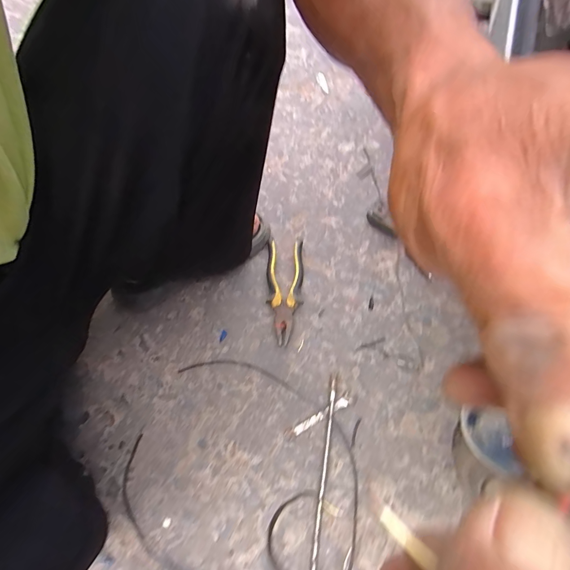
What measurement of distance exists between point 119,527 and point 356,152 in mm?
753

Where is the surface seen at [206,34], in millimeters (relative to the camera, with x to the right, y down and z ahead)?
(-47, -151, 199)

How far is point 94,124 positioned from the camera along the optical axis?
0.785ft

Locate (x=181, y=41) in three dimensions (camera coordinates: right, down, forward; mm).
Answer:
(-63, -149, 202)

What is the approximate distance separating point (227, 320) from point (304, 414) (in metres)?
0.193

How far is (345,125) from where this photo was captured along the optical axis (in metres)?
0.723

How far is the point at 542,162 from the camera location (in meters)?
0.070

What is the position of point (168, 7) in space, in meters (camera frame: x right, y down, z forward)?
(-0.068, -0.162, 0.193)

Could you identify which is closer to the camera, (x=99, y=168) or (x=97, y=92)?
(x=97, y=92)

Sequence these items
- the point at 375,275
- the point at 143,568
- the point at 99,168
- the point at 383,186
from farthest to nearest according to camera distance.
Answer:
the point at 383,186
the point at 375,275
the point at 143,568
the point at 99,168

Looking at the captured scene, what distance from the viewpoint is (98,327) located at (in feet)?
1.793

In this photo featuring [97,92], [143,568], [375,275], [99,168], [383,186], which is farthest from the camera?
[383,186]

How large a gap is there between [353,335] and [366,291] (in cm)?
8.1

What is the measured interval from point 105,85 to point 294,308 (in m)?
0.381

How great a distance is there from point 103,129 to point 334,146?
549 millimetres

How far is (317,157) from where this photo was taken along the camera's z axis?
69.0 cm

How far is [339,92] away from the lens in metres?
0.765

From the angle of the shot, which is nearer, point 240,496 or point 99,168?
point 99,168

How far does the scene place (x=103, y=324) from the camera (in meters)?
0.549

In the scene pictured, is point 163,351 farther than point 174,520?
Yes

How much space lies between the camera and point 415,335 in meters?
0.530

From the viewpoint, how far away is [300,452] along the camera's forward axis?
46.6 cm

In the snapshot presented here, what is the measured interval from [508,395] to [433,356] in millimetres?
486
